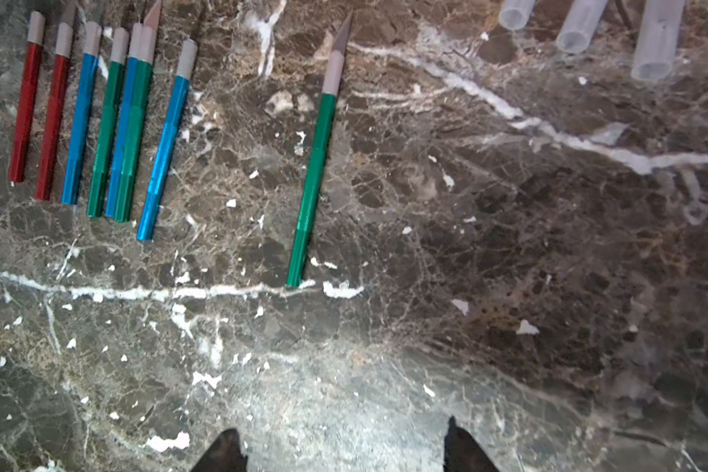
1. Along the tool's up/down axis, how far is the protective caps from the gripper's pointing line? I need it in cm.
10.0 centimetres up relative to the gripper axis.
2. For alignment with the lone green knife, how should the TCP move sideways and vertically in the tool frame? I need it in cm.
The move is 1.3 centimetres to the left and 4.2 centimetres up.
3. What's the remaining forward stroke to the lone green knife? I need it in cm.
Close to 11.9 centimetres.
4. How far in the gripper's pointing direction does the protective caps lie beyond the fingertips? I need it in cm.
Close to 9.7 centimetres.
5. To grab the protective caps, do I steer left or right?
The protective caps? right.
